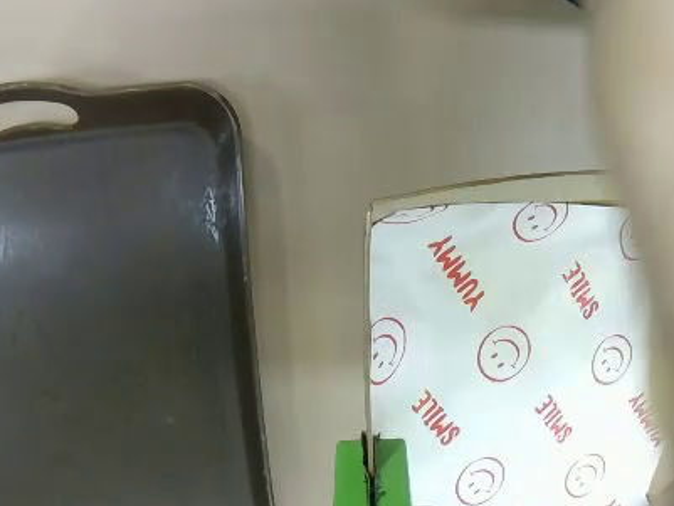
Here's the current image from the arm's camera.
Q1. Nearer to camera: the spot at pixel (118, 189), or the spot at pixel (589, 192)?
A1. The spot at pixel (589, 192), by the look of it.

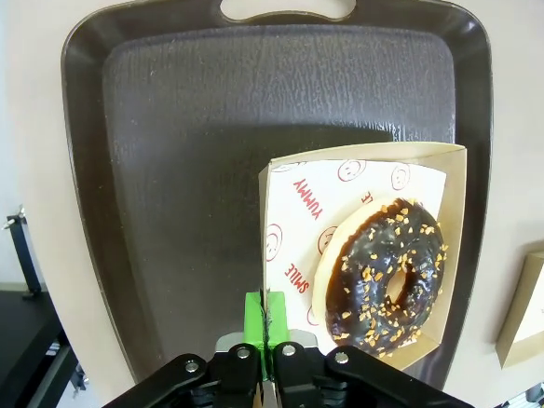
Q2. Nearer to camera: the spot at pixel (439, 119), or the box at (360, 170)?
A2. The box at (360, 170), by the look of it.

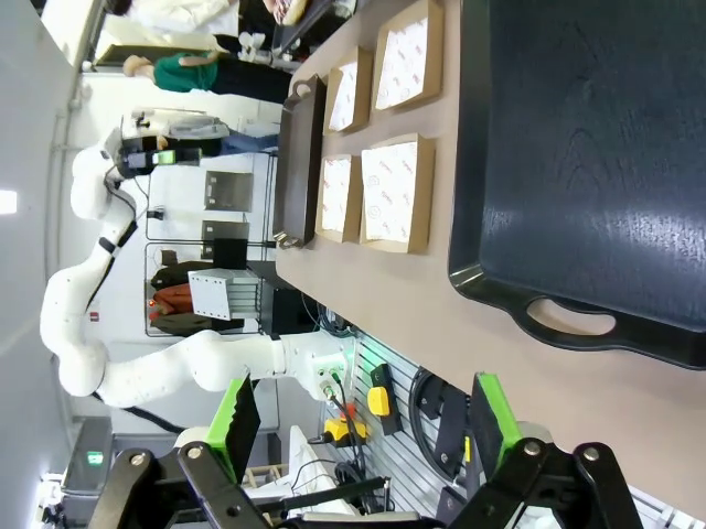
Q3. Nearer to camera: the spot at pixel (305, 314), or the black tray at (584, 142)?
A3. The black tray at (584, 142), by the look of it.

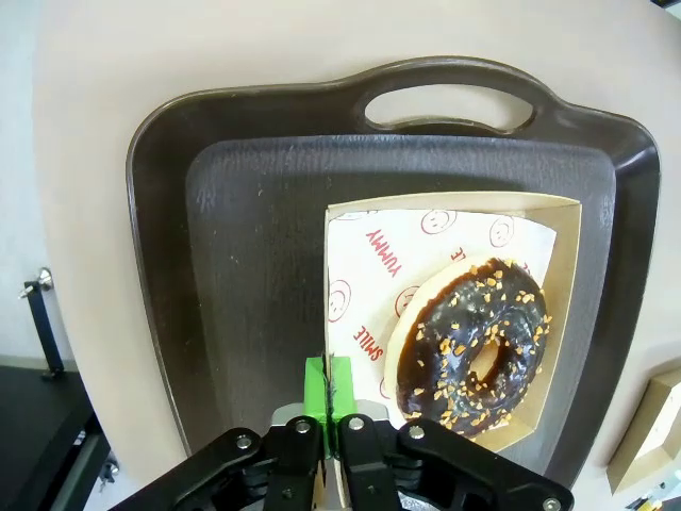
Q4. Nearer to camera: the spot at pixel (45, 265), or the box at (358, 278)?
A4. The box at (358, 278), by the look of it.

